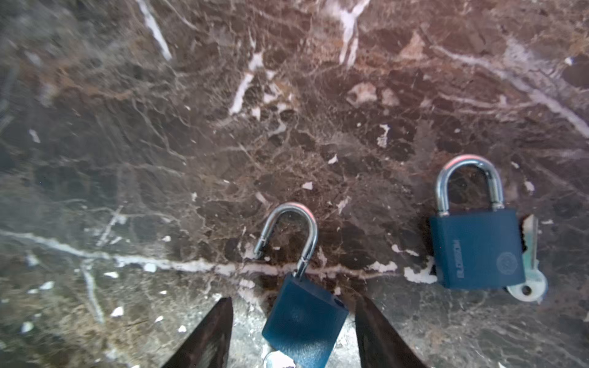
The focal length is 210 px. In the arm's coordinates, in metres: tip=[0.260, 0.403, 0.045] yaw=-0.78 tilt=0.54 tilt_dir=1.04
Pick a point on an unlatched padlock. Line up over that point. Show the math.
Unlatched padlock: at (302, 324)
Going straight down, the gripper lands at: (294, 293)
Error right in the picture ≈ 0.004 m
Error up in the picture ≈ -0.014 m
Picture right, in the arm's axes = (cos(yaw), sin(yaw)) = (cos(-0.78), sin(-0.78)) = (0.711, -0.703)
Picture up, in the arm's axes = (-sin(yaw), cos(yaw)) = (0.703, 0.711)
Move = error right * picture right + error up * picture up = 0.004 * (0.711, -0.703) + (-0.014) * (0.703, 0.711) = (-0.007, -0.013) m
Target = tip + move = (0.260, 0.403) + (-0.007, -0.013) = (0.253, 0.390) m
Length of the move = sqrt((-0.007)^2 + (-0.013)^2) = 0.015 m
Lined up already (within 0.02 m)? 0.015 < 0.02, so yes
